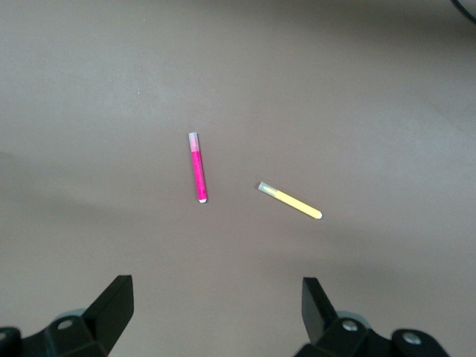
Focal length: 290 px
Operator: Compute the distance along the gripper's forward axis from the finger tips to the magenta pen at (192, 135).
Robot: 39.0 cm
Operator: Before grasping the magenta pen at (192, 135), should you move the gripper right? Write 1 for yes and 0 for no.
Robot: 0
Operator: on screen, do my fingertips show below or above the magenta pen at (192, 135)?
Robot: below
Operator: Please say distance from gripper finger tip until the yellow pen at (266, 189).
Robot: 39.0 cm
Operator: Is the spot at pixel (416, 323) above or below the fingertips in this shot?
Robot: below
